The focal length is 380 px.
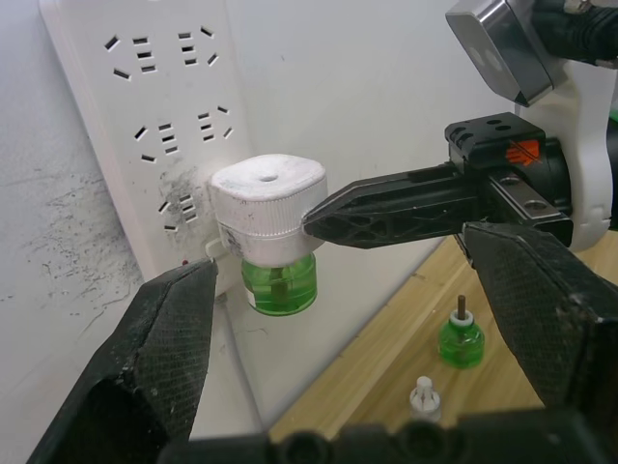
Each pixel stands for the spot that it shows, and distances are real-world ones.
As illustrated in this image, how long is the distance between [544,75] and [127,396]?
0.511 ft

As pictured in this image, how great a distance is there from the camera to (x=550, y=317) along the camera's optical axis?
6.7 cm

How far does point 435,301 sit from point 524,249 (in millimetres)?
398

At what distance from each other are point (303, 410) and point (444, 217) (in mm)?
252

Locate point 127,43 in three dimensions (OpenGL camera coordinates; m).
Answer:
(-0.080, 0.082, -0.163)

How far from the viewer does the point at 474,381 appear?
0.356 m

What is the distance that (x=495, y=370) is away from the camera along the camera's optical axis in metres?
0.360

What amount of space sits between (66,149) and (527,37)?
7.93 inches

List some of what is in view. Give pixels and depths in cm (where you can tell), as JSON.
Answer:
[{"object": "dark wick", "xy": [462, 308], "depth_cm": 40.1}, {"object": "mosquito repellent heater", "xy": [267, 195], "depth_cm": 16.9}, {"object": "green liquid bottle", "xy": [277, 286]}]

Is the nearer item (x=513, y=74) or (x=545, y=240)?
(x=545, y=240)

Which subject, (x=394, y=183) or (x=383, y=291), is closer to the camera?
(x=394, y=183)

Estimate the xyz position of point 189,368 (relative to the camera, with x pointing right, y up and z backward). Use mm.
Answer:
(-26, -29, -79)

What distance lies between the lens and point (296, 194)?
0.174 meters

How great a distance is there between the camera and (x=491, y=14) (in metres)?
0.121

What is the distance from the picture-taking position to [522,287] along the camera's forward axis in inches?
3.02

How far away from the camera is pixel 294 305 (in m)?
0.204

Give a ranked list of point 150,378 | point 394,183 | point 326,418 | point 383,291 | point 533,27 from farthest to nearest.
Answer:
point 383,291 → point 326,418 → point 394,183 → point 533,27 → point 150,378

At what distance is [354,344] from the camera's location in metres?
0.404
